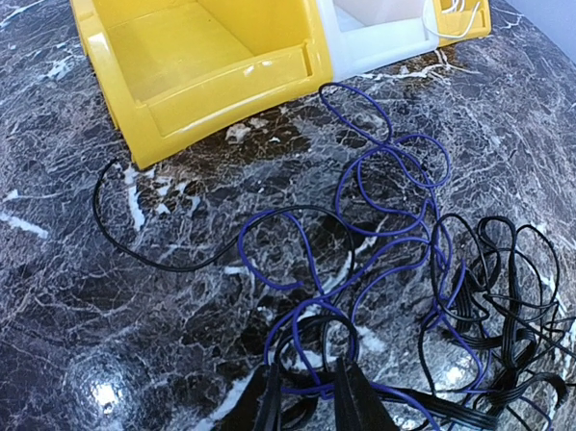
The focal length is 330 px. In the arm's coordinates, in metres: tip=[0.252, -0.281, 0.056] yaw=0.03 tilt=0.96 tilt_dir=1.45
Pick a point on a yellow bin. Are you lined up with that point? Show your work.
Yellow bin: pixel (196, 50)
Spot straight below the gripper: (285, 376)
Error right in the picture ~ -0.071 m
Error up in the picture ~ 0.205 m
Picture right, in the arm's axes = (cos(yaw), sin(yaw)) = (cos(0.03), sin(0.03)) = (1.000, 0.030)
Picture up, in the arm's axes = (-sin(yaw), cos(yaw)) = (-0.030, 1.000)
Move = error right * picture right + error up * picture up = -0.071 * (1.000, 0.030) + 0.205 * (-0.030, 1.000) = (-0.077, 0.203) m
Target = tip + move = (0.252, -0.281) + (-0.077, 0.203) = (0.175, -0.078) m
Distance to move = sqrt((-0.077)**2 + 0.203**2) = 0.217 m
Lined up (within 0.02 m)? 0.217 >= 0.02, so no
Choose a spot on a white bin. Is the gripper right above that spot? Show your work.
White bin: pixel (371, 8)
Spot straight below the gripper: (285, 376)
Error right in the picture ~ 0.067 m
Error up in the picture ~ 0.277 m
Picture right, in the arm's axes = (cos(yaw), sin(yaw)) = (cos(0.03), sin(0.03)) = (1.000, 0.030)
Picture up, in the arm's axes = (-sin(yaw), cos(yaw)) = (-0.030, 1.000)
Move = error right * picture right + error up * picture up = 0.067 * (1.000, 0.030) + 0.277 * (-0.030, 1.000) = (0.059, 0.279) m
Target = tip + move = (0.252, -0.281) + (0.059, 0.279) = (0.311, -0.002) m
Distance to move = sqrt(0.059**2 + 0.279**2) = 0.285 m
Lined up (within 0.02 m)? 0.285 >= 0.02, so no
